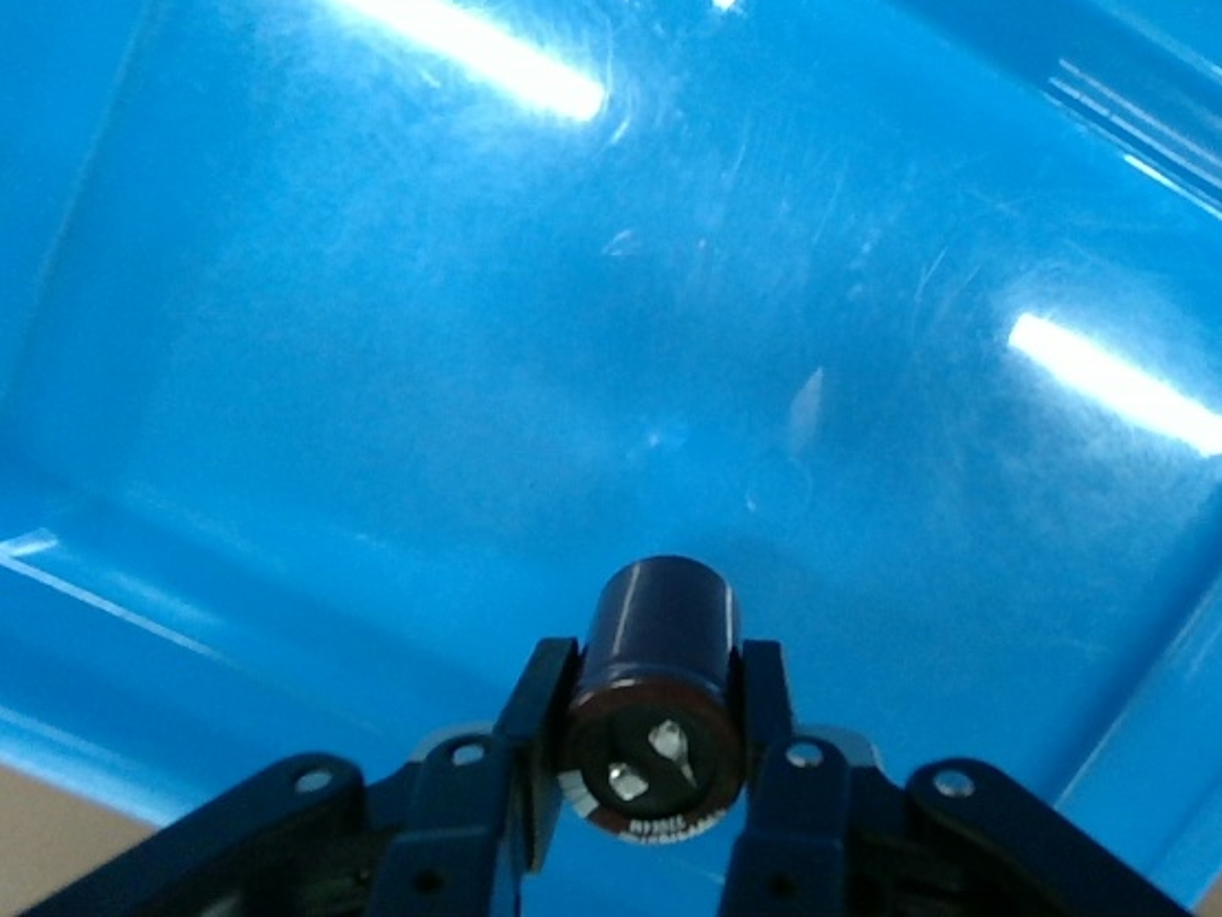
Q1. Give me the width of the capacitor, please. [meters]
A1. 0.026 meters

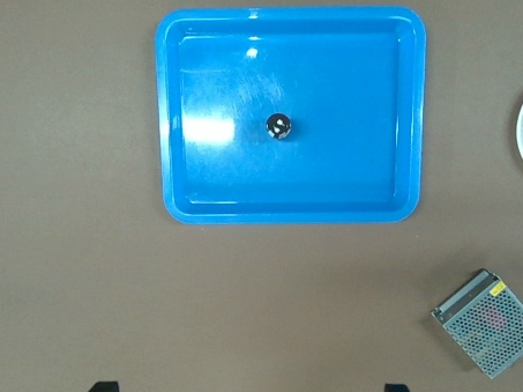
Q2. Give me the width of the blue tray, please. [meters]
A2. 0.336 meters

